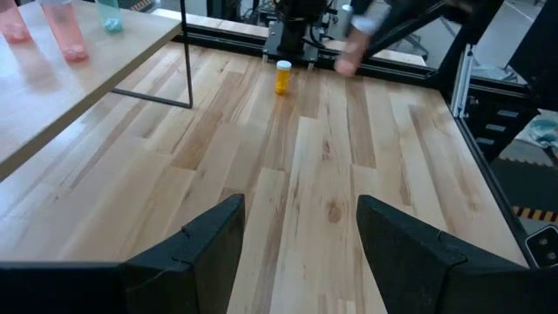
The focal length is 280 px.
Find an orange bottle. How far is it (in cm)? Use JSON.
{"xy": [282, 78], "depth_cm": 53.6}
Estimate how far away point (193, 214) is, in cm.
34.7
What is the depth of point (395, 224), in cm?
8.0
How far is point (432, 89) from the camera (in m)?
0.65
